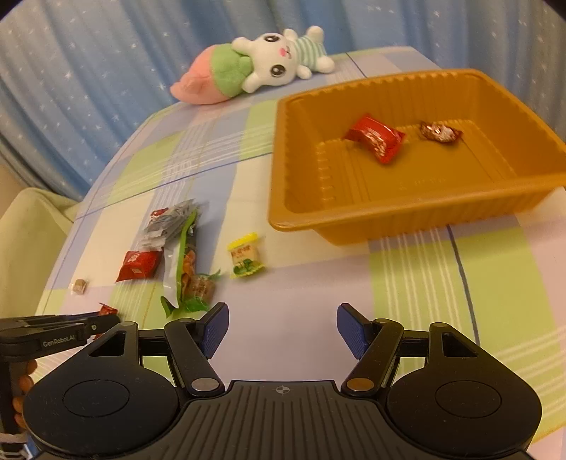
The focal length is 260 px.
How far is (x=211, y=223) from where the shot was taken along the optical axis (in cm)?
29.1

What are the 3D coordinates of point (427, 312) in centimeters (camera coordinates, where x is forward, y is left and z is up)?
(16.3, -10.2, -4.8)

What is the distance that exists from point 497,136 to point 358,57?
41.3 centimetres

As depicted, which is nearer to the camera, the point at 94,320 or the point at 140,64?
the point at 94,320

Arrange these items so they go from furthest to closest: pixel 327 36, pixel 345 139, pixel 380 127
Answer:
pixel 327 36, pixel 345 139, pixel 380 127

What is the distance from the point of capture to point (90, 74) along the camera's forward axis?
59.1 cm

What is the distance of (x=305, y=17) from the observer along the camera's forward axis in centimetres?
51.9

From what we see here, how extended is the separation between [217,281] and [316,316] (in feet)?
0.326

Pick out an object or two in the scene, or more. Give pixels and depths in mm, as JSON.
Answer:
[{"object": "orange tray", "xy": [353, 219], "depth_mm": 152}, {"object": "yellow candy", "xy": [245, 259], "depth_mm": 228}, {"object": "brown candy", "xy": [438, 131], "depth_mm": 242}, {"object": "red candy", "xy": [374, 138], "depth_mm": 250}]

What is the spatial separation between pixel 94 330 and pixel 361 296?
236 mm

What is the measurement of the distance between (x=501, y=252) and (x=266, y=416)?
0.711 feet

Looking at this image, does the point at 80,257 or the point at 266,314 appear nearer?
the point at 266,314

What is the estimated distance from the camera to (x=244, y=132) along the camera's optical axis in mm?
389

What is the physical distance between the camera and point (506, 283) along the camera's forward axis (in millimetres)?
147

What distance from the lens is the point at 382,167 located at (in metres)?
0.256

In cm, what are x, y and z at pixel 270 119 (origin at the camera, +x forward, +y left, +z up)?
(39.1, 2.0, 20.0)

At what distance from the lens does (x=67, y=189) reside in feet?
3.348

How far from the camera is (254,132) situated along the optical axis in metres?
0.380
